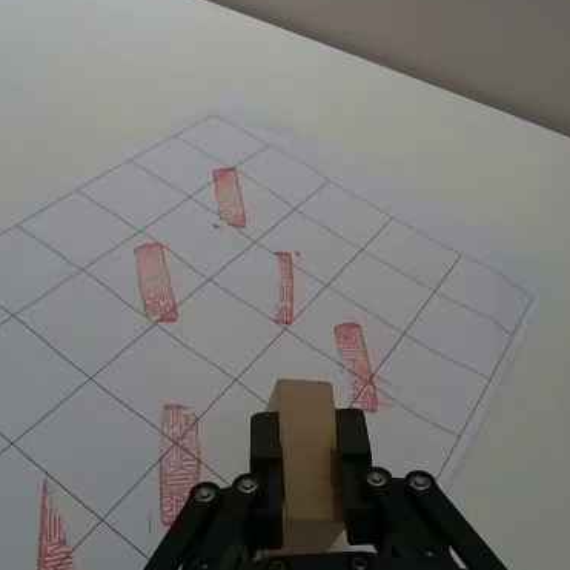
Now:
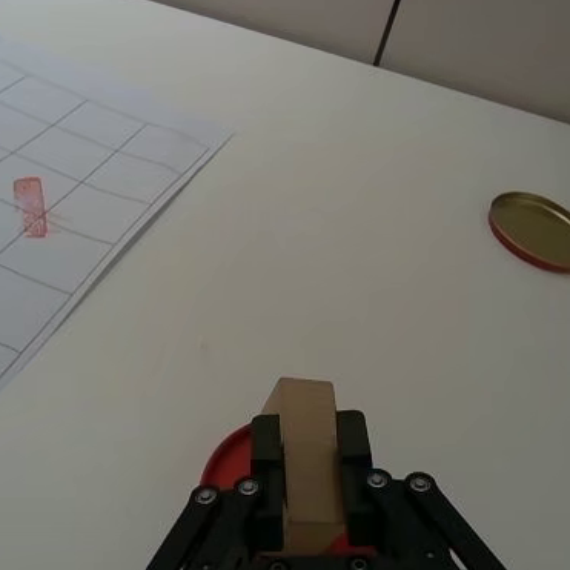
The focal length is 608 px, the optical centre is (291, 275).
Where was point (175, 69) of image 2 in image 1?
[477, 181]
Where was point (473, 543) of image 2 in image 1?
on the gripper
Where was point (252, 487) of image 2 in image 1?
on the gripper
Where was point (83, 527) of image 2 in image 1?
out of view
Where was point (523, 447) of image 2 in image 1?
out of view
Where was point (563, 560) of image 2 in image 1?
out of view
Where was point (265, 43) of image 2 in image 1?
[564, 149]
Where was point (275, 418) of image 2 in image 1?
on the gripper
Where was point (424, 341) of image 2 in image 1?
out of view
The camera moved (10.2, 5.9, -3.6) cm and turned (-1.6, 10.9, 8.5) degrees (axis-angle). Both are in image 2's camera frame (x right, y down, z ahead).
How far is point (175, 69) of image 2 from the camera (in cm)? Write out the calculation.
In image 1: (477, 181)
Lens distortion: small
Corrected for the turn = (477, 181) rotated by (1.6, -10.9, -8.5) degrees = (341, 150)
Shift in x = 341 - 175 = 166 px
Pixels from centre = 341 - 291 = 50 px
Depth = (focal length · move right - pixels from centre · move ahead) / shift = (608 · 10.2 - 50 · (-3.6)) / 166 = (6201.6 - (-180)) / 166 = 6381.6 / 166 = 38.4 cm
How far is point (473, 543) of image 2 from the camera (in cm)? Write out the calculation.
In image 1: it moves with the camera, so can't triangulate
Estimated depth ≈ 13.3 cm
